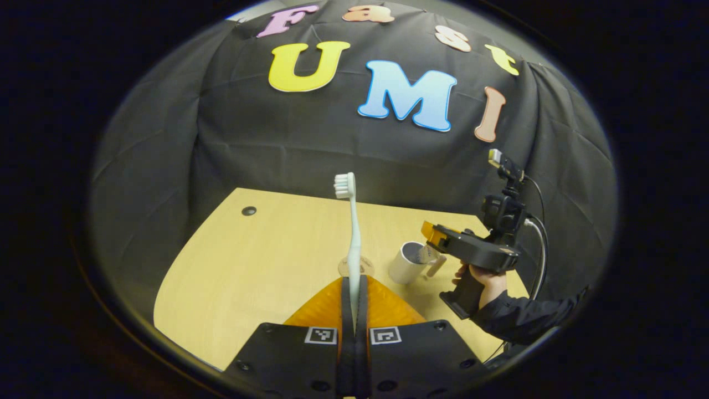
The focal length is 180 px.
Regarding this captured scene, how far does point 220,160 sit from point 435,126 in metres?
1.03

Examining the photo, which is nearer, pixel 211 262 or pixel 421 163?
pixel 211 262

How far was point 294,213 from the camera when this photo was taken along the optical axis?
63.1cm

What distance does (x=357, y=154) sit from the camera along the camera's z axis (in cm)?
71.1

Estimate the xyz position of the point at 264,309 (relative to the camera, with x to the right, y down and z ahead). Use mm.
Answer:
(-209, 277, 305)

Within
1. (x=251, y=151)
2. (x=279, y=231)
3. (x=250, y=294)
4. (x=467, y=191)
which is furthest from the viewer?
(x=467, y=191)

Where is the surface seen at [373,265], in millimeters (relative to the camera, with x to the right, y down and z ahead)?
(55, 202, 486)

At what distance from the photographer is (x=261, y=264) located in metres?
0.41

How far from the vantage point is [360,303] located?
0.314 feet

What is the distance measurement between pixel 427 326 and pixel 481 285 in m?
0.19

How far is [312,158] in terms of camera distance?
0.71m

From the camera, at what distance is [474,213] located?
933 mm

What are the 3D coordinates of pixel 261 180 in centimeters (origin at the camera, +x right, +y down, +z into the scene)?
(-45.2, -13.0, 76.9)

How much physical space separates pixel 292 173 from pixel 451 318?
0.86m

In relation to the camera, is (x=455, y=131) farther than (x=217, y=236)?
Yes

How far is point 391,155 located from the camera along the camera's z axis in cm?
71.3

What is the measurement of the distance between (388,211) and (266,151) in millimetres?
613

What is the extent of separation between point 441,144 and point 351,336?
2.667 feet

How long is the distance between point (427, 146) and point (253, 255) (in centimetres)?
79.7

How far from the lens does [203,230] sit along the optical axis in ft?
1.46

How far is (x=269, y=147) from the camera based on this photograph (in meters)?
0.67

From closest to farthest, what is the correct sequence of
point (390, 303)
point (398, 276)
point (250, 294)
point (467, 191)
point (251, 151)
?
point (390, 303) → point (250, 294) → point (398, 276) → point (251, 151) → point (467, 191)

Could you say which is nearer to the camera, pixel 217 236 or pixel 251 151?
pixel 217 236
